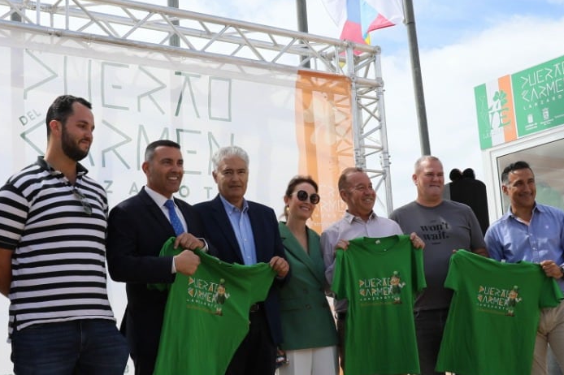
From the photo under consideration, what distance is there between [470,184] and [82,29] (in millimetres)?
3643

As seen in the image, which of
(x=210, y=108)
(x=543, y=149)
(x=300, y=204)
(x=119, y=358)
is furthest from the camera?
(x=543, y=149)

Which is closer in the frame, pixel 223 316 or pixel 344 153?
pixel 223 316

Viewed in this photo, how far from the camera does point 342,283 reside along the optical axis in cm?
464

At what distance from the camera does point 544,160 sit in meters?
8.10

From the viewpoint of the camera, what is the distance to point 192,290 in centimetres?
386

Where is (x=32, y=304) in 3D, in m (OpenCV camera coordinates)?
(-0.99, 0.47, 3.41)

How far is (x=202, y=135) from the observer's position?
563cm

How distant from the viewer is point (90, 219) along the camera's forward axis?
3.56 metres

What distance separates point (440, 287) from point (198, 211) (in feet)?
5.34

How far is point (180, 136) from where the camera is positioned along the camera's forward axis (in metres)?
5.53

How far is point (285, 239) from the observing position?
462cm

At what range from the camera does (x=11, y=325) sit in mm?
3458

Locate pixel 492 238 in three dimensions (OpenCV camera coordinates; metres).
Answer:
(1.35, 0.33, 5.46)

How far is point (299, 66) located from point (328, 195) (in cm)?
95

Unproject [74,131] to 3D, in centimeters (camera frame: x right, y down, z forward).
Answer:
(-86, -23, 357)

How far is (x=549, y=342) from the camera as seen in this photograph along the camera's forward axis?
5225 millimetres

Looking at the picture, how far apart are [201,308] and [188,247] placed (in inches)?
11.7

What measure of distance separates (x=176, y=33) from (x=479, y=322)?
262 cm

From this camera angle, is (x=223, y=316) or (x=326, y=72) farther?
(x=326, y=72)

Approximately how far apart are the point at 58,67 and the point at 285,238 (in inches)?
70.4

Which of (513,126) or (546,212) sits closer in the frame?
(546,212)

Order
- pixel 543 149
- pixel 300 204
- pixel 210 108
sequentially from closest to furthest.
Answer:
pixel 300 204 < pixel 210 108 < pixel 543 149
